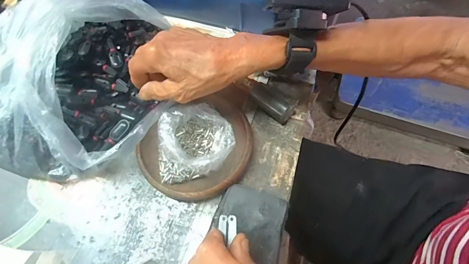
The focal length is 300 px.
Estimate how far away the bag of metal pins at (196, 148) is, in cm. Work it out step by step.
Edges: (192, 103), (192, 180)
Actual size: about 7.7 cm
Apparent size = 180 - 103 = 77 px
Depth = focal length * actual size / apparent size = 300 * 7.7 / 77 = 30.0 cm
